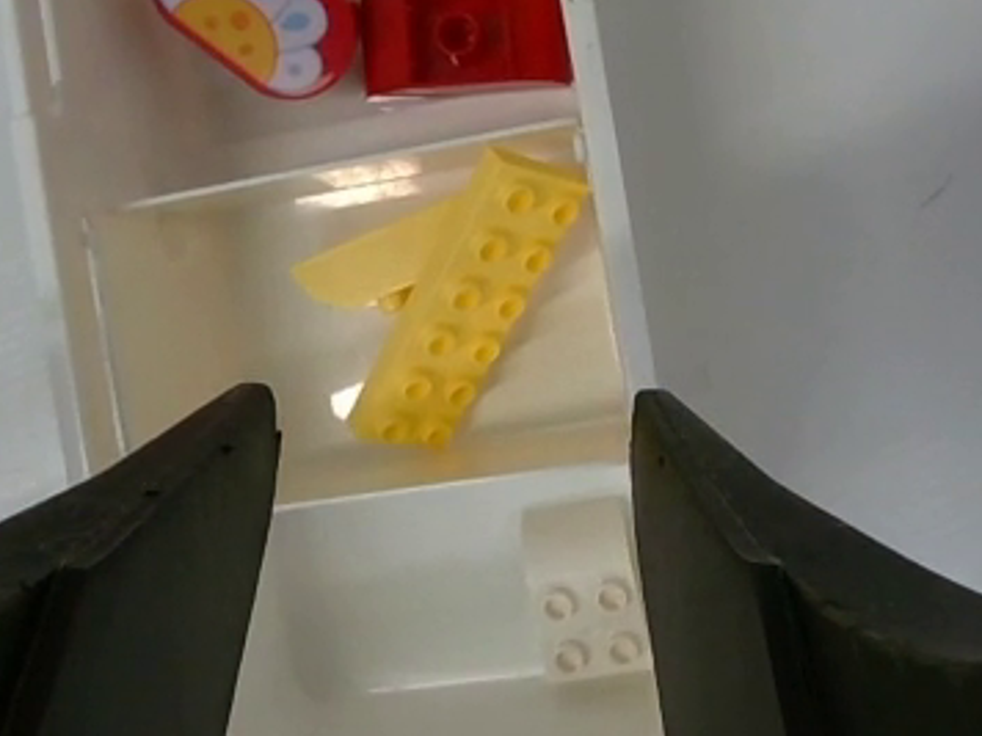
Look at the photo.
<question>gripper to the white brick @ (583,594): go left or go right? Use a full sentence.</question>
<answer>For alignment with the white brick @ (583,594), the direction of travel is right.</answer>
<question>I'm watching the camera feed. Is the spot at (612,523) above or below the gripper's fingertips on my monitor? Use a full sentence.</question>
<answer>The spot at (612,523) appears below the gripper's fingertips in the image.</answer>
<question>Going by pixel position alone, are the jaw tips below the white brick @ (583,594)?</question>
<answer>No.</answer>
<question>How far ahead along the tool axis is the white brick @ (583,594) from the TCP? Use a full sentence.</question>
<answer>Projected onto the approach axis, the distance from the fingertips to the white brick @ (583,594) comes to 2.0 in.</answer>
